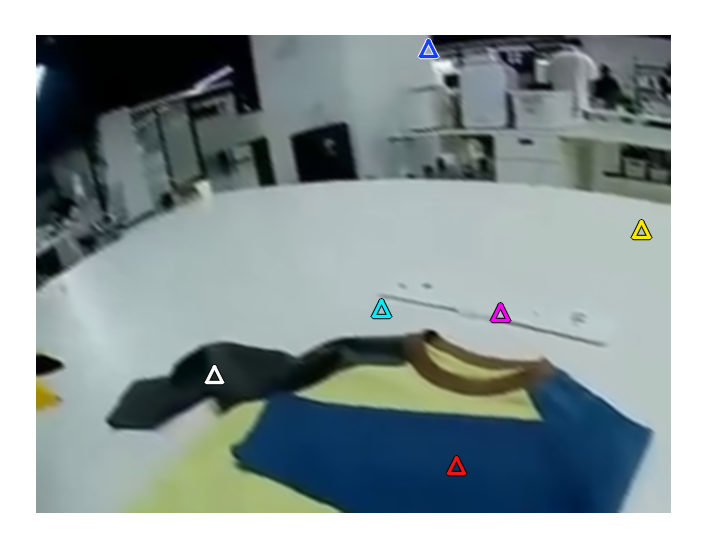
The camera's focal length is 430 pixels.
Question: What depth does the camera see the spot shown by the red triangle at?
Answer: I'd say 27 cm.

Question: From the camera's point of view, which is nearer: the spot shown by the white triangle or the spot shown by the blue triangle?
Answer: the spot shown by the white triangle

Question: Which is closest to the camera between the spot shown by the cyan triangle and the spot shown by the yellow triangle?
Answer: The nearer one is the spot shown by the cyan triangle.

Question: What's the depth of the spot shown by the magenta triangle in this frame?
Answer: Roughly 45 cm from the viewpoint.

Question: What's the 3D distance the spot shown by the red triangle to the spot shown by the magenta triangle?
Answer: 23 cm

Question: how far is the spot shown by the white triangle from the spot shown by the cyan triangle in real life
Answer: That's roughly 21 cm.

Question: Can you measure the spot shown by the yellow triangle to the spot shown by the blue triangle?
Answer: My estimate is 302 cm.

